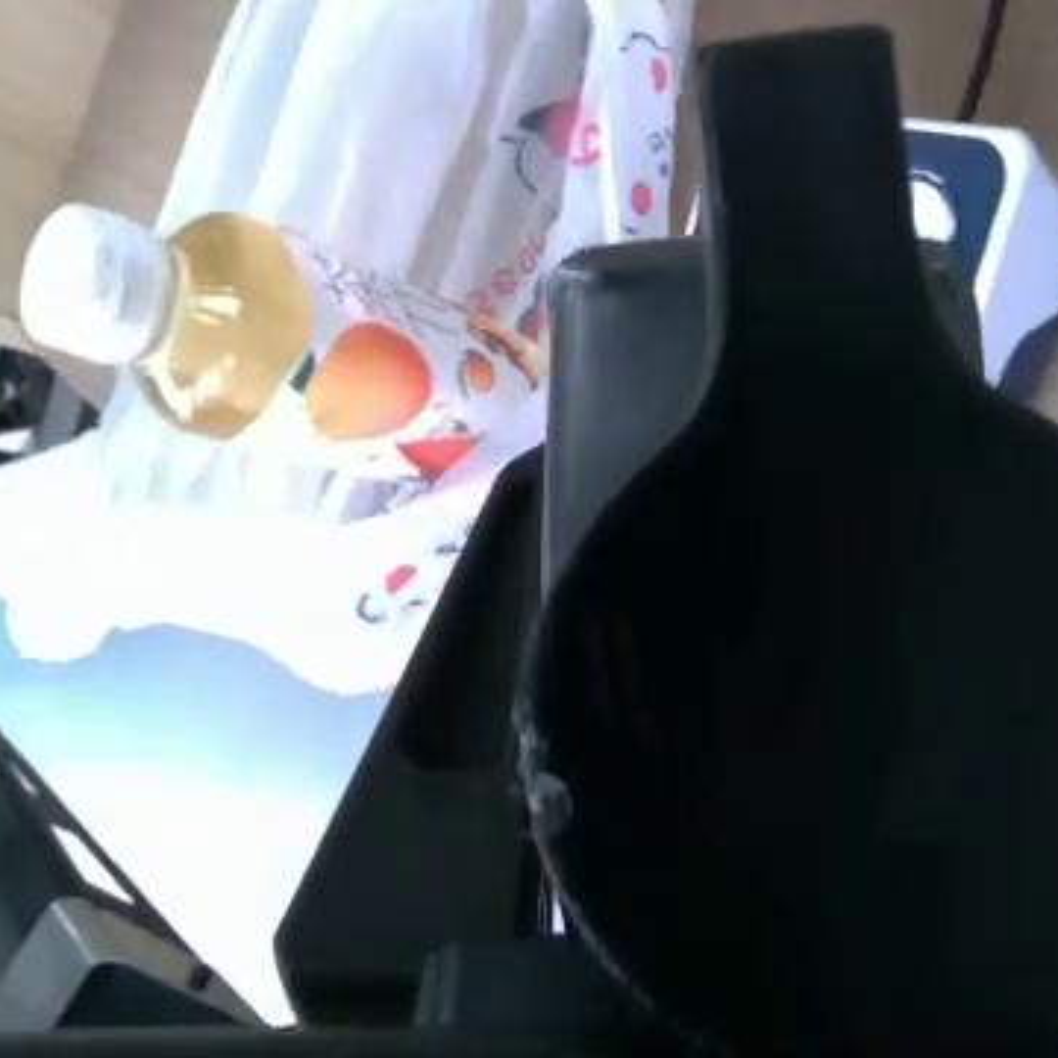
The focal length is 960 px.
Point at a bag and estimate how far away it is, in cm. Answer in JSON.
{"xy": [439, 130], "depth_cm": 40.6}
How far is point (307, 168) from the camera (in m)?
0.383
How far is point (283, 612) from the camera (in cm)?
35.8
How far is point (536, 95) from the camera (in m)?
0.382
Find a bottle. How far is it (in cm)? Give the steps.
Pixel: (295, 354)
Edges: (34, 246), (477, 436)
Span in the image = sqrt((477 - 34)^2 + (436 - 246)^2) = 482 px
Actual span: about 13.7 cm
Depth = focal length * actual span / span in the image = 960 * 13.7 / 482 = 27.3 cm
